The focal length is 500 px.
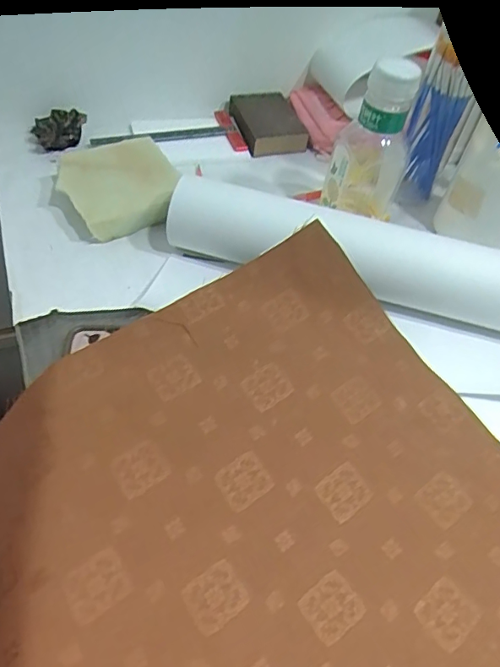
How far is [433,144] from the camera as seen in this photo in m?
0.516

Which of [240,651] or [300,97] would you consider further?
[300,97]

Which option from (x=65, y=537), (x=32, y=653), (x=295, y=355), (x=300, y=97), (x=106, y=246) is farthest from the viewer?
(x=300, y=97)

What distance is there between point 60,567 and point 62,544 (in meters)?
0.013

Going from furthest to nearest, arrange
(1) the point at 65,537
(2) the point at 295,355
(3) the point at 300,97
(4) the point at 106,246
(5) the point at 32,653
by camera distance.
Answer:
(3) the point at 300,97 → (4) the point at 106,246 → (2) the point at 295,355 → (1) the point at 65,537 → (5) the point at 32,653

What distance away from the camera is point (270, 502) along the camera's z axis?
332mm

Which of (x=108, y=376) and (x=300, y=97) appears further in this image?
(x=300, y=97)

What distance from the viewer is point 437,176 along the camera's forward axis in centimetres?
54.2

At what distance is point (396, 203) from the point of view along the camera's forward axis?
55.3 cm

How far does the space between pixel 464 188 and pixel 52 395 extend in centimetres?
40.7

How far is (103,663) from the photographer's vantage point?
10.66 inches

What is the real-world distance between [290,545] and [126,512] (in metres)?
0.105

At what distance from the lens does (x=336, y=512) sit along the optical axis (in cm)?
33.4

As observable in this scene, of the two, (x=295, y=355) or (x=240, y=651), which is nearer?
(x=240, y=651)

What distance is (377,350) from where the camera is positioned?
1.331 feet

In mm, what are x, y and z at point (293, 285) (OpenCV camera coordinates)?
(36, -40, 418)

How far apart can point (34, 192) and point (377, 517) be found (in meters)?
0.448

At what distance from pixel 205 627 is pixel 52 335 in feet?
0.852

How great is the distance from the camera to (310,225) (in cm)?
41.9

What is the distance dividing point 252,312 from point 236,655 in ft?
0.764

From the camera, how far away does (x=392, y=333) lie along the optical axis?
0.413 meters

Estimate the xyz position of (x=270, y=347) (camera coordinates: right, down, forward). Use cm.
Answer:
(1.6, 1.1, 39.1)

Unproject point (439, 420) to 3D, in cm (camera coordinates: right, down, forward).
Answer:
(14.3, 6.6, 38.0)
